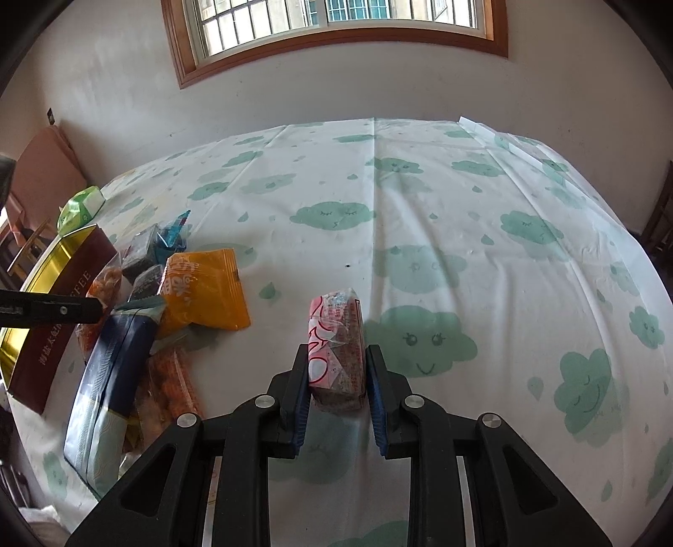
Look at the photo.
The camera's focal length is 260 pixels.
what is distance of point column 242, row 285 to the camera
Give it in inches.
Its depth is about 6.9 in.

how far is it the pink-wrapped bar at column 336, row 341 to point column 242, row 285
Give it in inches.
approx 4.0 in

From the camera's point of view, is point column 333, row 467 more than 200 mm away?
no

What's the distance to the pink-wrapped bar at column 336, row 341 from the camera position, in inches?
I'd say 4.1 in.

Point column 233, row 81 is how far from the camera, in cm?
86.3 cm from the camera.

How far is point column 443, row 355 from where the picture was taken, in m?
The depth is 0.126 m.

